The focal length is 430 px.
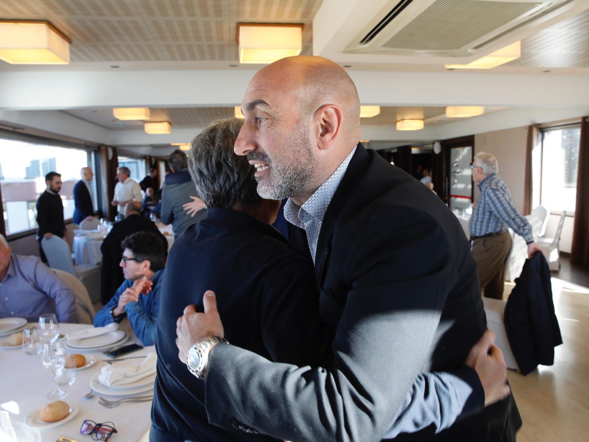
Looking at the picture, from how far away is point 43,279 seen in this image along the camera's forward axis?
295cm

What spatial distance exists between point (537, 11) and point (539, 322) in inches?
88.3

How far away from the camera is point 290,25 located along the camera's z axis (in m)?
3.86

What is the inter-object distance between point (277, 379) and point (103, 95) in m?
5.85

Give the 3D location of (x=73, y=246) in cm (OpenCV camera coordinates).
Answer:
(-402, 46, 779)

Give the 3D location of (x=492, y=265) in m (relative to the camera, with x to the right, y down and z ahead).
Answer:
(2.02, 0.46, 4.35)

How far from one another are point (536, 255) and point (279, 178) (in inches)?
120

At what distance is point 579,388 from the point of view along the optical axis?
3341 mm

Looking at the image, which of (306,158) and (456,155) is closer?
(306,158)

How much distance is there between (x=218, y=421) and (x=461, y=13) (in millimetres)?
2465

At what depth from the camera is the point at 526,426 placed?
2862 millimetres

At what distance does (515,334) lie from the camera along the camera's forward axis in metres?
3.46

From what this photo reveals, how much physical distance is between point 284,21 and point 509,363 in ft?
11.7

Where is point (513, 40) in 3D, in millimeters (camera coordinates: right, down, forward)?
(1571, -1293, 3054)

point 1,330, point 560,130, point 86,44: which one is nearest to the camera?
point 1,330

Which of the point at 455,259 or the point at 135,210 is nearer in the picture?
the point at 455,259

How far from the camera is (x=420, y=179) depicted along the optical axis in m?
14.8

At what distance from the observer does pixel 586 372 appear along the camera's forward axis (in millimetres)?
3597

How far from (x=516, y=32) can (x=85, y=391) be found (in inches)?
126

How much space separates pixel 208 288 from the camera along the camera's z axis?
984 millimetres

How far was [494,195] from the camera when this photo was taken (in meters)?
4.17

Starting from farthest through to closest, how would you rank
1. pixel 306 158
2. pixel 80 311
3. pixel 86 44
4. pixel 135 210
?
pixel 135 210 > pixel 86 44 > pixel 80 311 > pixel 306 158

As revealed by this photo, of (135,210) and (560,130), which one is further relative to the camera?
(560,130)
